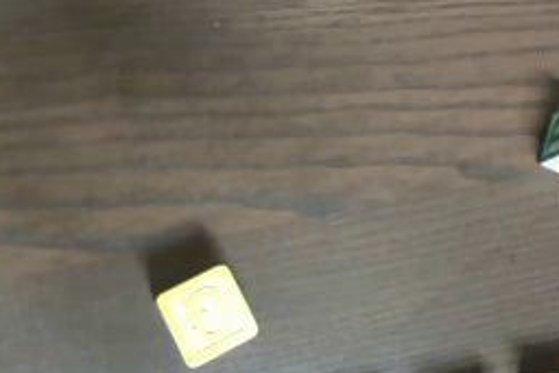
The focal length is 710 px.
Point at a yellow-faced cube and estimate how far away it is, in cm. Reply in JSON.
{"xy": [208, 319], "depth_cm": 27.0}
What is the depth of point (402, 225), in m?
0.322
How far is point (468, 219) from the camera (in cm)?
32.8
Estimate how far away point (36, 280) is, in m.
0.291
